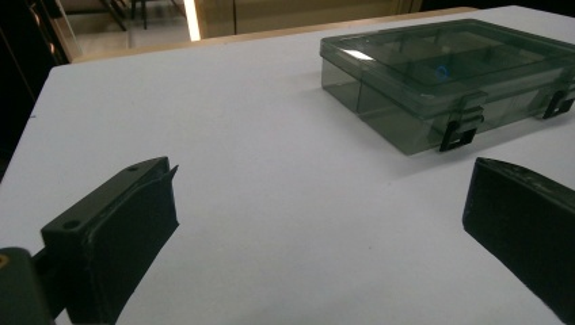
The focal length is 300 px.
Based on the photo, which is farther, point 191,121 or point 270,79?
point 270,79

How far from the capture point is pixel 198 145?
0.221m

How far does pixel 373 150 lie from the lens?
219 mm

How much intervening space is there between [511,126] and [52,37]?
1454 mm

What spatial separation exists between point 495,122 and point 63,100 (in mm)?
378

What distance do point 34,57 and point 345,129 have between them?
1287mm

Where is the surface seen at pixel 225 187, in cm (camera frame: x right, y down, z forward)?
(-3.9, 1.6, 18.7)

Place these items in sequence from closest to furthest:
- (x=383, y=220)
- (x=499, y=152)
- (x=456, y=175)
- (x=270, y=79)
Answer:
(x=383, y=220) < (x=456, y=175) < (x=499, y=152) < (x=270, y=79)

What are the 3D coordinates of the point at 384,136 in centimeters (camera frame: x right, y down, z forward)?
(7.6, -2.1, 23.0)

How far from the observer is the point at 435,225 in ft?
0.544

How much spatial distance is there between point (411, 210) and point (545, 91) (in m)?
0.170

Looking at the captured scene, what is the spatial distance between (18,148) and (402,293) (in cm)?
27.5

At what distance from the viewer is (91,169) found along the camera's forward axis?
0.650 feet

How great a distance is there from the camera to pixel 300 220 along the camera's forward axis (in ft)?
0.552

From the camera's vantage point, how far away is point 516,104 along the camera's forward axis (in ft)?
0.747

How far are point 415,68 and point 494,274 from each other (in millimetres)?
163

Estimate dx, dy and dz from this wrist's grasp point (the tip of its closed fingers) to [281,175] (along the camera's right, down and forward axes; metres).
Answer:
(-0.014, 0.001, 0.084)

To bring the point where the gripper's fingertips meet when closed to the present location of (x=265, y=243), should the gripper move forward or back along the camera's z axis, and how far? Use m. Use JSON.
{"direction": "forward", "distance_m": 0.042}

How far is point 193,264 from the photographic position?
14.5 centimetres

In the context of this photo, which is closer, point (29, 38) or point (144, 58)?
point (144, 58)

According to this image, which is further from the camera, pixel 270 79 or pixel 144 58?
pixel 144 58

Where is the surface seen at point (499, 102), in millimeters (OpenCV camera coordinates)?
(155, -44, 213)

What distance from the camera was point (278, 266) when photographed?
146 millimetres

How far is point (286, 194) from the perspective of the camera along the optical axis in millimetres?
184

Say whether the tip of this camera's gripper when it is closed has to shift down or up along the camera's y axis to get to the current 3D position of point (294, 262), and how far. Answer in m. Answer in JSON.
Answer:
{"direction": "down", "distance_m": 0.042}

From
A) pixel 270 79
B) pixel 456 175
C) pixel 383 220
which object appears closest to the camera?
pixel 383 220

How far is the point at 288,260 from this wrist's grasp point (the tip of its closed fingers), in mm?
55
